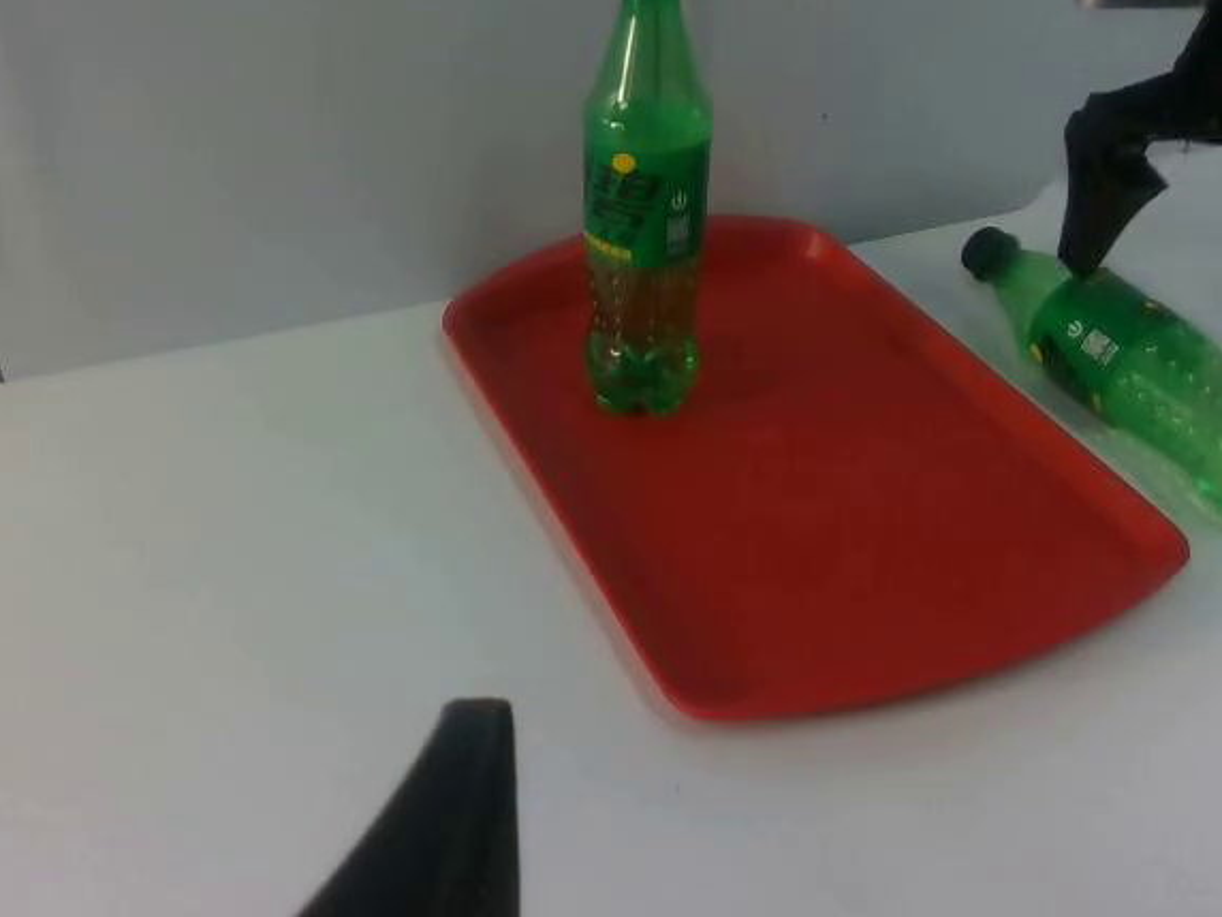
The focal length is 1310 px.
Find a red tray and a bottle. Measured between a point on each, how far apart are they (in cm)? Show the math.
Red tray: pixel (857, 526), depth ≈ 61.2 cm
Bottle: pixel (650, 116), depth ≈ 57.9 cm
Offset across the image ≈ 20.9 cm
Depth offset = 61.2 − 57.9 = 3.3 cm
Total distance = √(offset across the image² + depth offset²) = √(20.9² + 3.3²) = 21.2 cm
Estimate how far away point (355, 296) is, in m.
0.76
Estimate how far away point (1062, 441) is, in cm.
64.5
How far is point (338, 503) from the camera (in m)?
0.64
